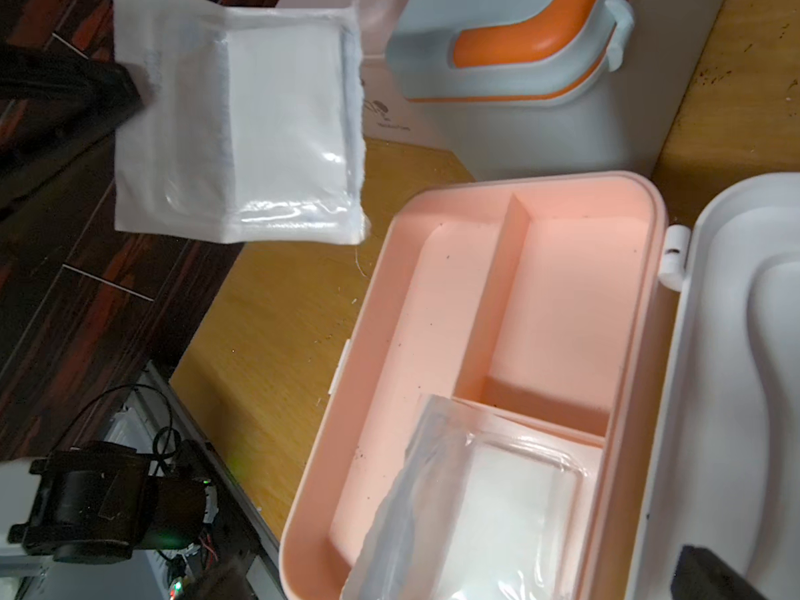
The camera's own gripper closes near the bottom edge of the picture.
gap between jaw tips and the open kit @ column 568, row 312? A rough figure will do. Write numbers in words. Fifteen centimetres
